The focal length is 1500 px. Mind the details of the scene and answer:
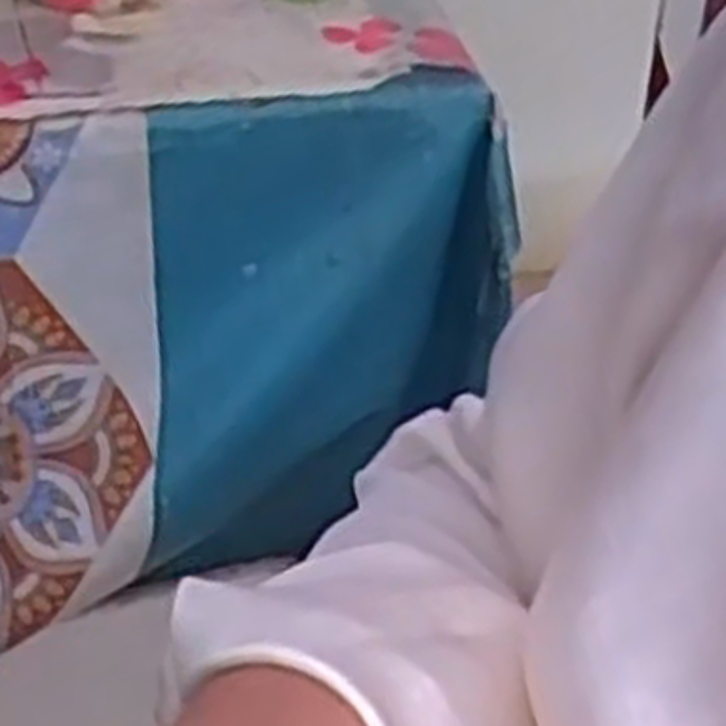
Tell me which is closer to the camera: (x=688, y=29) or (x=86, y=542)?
(x=86, y=542)

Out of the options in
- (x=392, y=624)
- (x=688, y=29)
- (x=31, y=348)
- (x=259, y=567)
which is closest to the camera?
(x=392, y=624)

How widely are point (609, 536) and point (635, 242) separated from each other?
0.206ft

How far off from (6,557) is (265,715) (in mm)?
686

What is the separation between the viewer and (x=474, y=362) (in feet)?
3.092

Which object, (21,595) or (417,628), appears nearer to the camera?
(417,628)

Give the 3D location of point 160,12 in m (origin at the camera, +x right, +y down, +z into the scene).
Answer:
(-0.127, -0.221, 0.939)

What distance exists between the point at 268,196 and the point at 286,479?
19.0cm

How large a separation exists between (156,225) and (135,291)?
45 mm

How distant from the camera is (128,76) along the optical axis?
849mm

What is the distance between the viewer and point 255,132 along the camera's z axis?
2.754 ft

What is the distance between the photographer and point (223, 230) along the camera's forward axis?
86.9 centimetres

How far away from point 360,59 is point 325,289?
5.46 inches

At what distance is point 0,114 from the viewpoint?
0.811m

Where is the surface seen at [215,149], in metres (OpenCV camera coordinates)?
(-0.082, -0.120, 0.837)

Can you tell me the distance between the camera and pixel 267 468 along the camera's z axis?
93.9 cm

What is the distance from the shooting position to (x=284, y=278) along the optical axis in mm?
886

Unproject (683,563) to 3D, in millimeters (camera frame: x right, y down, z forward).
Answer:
(56, 35, 270)

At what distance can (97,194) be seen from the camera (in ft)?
2.731

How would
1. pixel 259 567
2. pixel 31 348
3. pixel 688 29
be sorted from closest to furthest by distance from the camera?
pixel 31 348, pixel 259 567, pixel 688 29

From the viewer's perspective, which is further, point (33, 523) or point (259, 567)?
point (259, 567)

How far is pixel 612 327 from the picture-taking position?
31.0 centimetres

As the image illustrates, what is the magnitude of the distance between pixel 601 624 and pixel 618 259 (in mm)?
78
